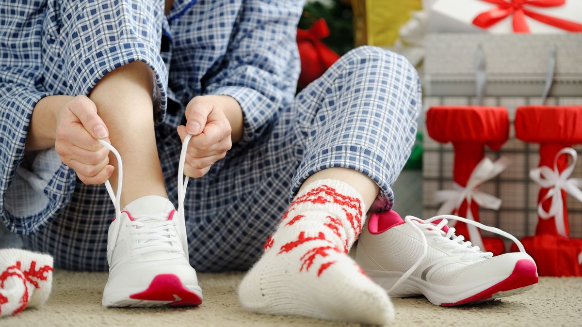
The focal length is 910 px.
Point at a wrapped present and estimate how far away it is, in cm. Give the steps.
Position in the image: (471, 162)
Edge pixels: (466, 106), (480, 248)
Size in the image = √((480 − 466)² + (248 − 106)²) = 143 px
True size ≈ 25.5 cm
Depth = focal length × true size ÷ size in the image = 910 × 25.5 ÷ 143 = 162.3 cm
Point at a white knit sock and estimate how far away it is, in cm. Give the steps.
Position in the image: (316, 262)
Edge pixels: (309, 316), (328, 179)
Size in the image = √((328 − 309)² + (316 − 179)²) = 138 px
True size ≈ 16.3 cm
Depth = focal length × true size ÷ size in the image = 910 × 16.3 ÷ 138 = 107.5 cm
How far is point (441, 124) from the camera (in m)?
1.610
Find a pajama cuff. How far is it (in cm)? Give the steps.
Position in the image: (349, 162)
Edge pixels: (301, 162), (392, 178)
Size in the image = √((392 − 301)² + (178 − 162)²) = 92 px
True size ≈ 12.3 cm
Depth = focal length × true size ÷ size in the image = 910 × 12.3 ÷ 92 = 121.7 cm
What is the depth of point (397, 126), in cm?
128.5
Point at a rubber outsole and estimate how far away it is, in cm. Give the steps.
Position in the image: (506, 286)
Edge pixels: (443, 305), (536, 271)
Size in the image = √((536 − 443)² + (305 − 271)²) = 99 px
True size ≈ 12.4 cm
Depth = focal length × true size ÷ size in the image = 910 × 12.4 ÷ 99 = 114.0 cm
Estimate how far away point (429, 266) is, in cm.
120.7
